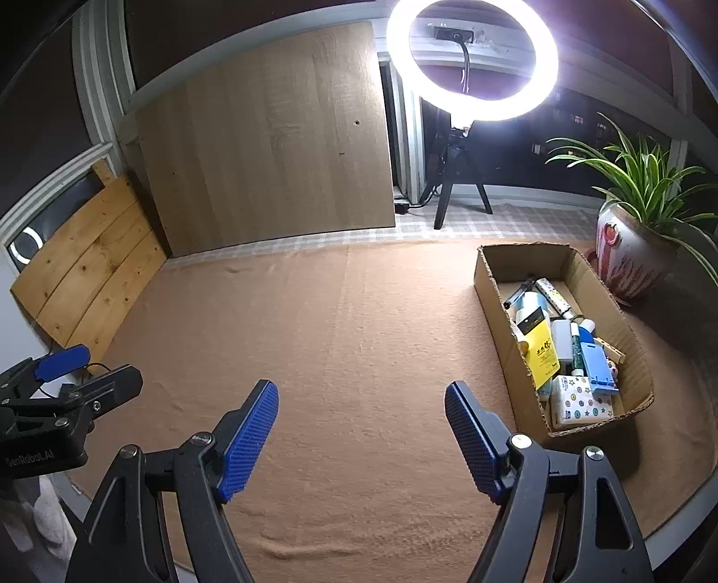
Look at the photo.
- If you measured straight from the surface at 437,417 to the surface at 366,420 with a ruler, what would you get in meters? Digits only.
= 0.074
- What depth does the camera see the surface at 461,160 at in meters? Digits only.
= 0.430
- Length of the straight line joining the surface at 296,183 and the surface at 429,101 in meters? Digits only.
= 0.292
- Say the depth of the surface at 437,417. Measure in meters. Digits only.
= 0.263
